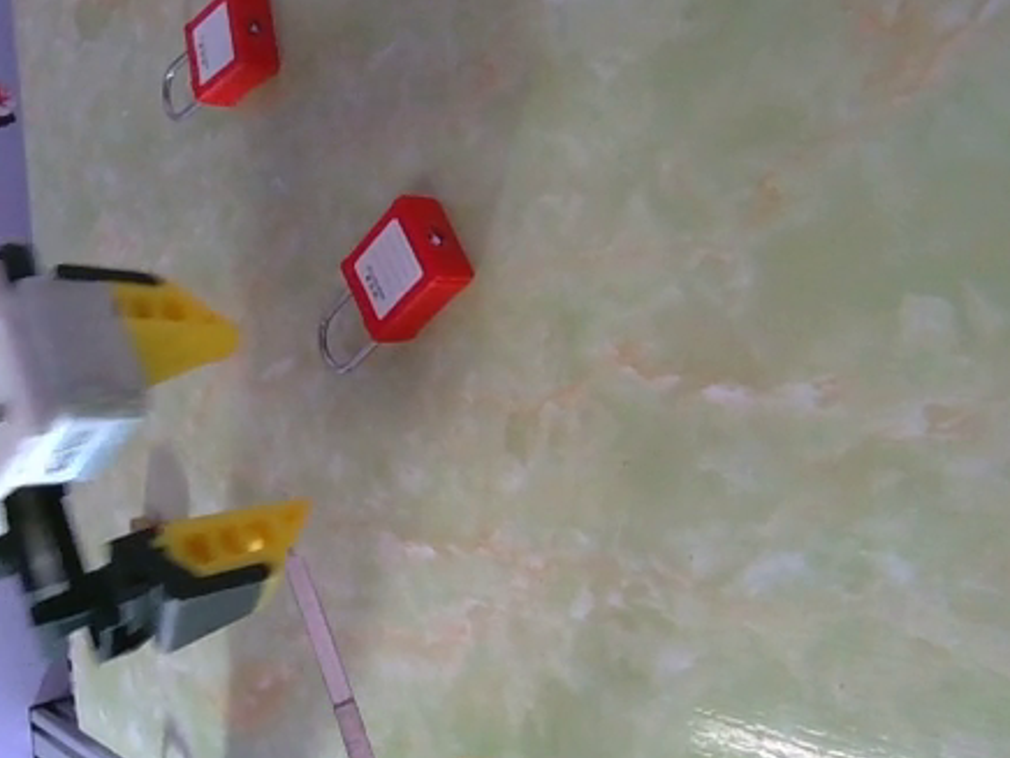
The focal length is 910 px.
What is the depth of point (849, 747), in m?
0.259
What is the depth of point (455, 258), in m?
0.342
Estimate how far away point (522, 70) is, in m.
0.317
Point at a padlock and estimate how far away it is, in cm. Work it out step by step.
Location: (228, 54)
Opposite edges: (188, 23), (250, 89)
Size in pixels = √((250 - 188)² + (89 - 23)²) = 91 px
True size ≈ 4.5 cm
Depth = focal length · true size / size in pixels = 910 · 4.5 / 91 = 45.0 cm
